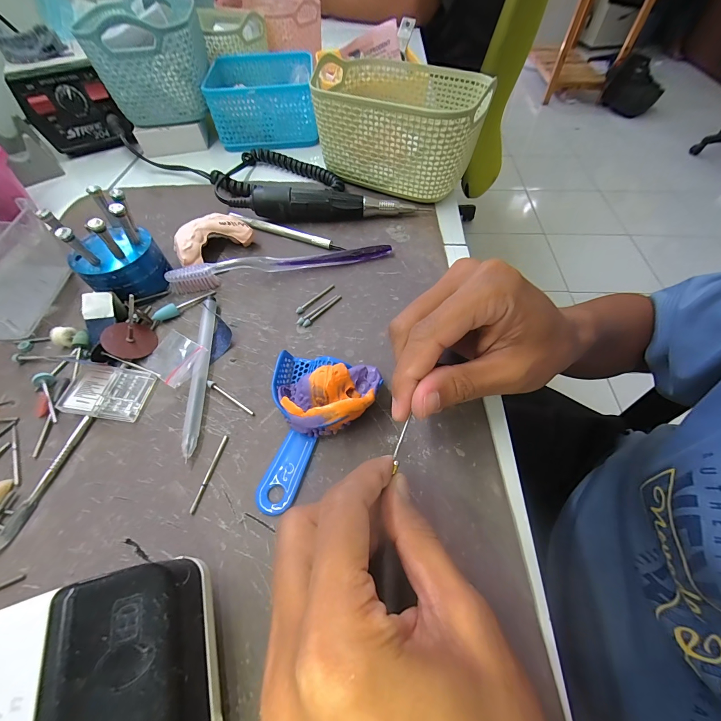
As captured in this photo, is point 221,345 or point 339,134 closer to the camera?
point 221,345

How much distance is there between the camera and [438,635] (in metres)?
0.100

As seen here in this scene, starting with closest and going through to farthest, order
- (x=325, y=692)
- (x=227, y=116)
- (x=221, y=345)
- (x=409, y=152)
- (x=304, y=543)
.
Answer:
(x=325, y=692), (x=304, y=543), (x=221, y=345), (x=409, y=152), (x=227, y=116)

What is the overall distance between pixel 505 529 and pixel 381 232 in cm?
26.1

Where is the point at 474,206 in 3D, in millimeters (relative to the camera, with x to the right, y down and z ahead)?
(579, -778, 1574)

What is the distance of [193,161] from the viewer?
0.413 metres

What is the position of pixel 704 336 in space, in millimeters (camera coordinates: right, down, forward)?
(278, -19, 252)

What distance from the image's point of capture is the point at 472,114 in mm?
263

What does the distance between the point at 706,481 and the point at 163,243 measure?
1.534 ft

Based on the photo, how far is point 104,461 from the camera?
185mm

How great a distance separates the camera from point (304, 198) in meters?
0.293

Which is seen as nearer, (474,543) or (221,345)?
(474,543)

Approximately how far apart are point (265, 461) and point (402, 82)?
0.412 meters

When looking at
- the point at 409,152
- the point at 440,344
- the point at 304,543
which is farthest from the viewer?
the point at 409,152

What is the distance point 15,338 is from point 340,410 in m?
0.257

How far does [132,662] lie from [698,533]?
0.292 meters

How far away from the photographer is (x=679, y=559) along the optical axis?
204 millimetres

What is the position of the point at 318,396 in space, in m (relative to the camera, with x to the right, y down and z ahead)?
(-0.025, 0.022, 0.187)

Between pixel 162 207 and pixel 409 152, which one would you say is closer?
pixel 409 152

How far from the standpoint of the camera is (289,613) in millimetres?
101

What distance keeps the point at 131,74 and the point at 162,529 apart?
0.448 meters

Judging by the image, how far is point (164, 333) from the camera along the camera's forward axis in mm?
238

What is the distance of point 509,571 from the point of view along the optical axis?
0.153 meters
